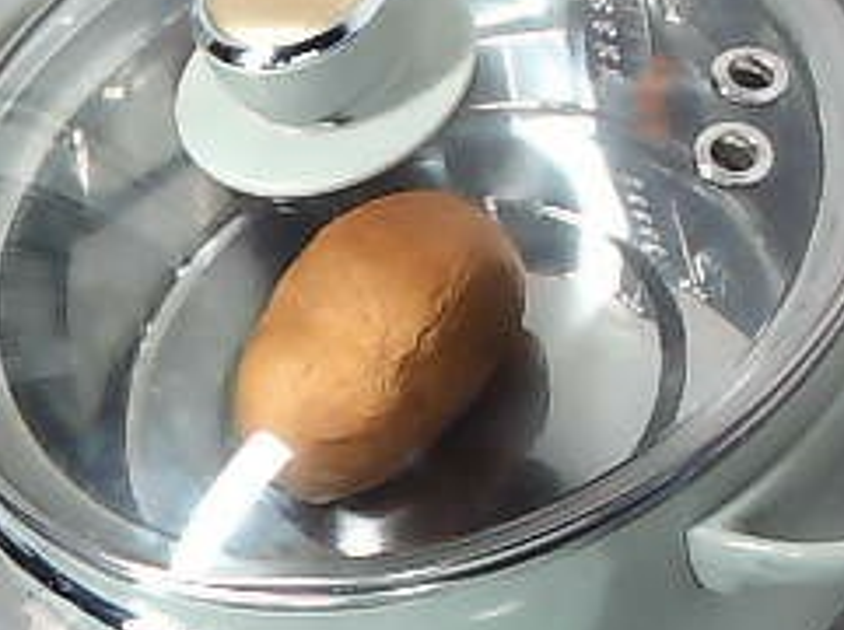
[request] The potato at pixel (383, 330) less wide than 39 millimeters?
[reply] Nope.
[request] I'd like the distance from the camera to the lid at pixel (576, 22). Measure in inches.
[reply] 16.9 inches.
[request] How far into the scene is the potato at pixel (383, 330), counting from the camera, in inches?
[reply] 15.8 inches.
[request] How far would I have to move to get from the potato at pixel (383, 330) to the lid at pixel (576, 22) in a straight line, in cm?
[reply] 10.6 centimeters.
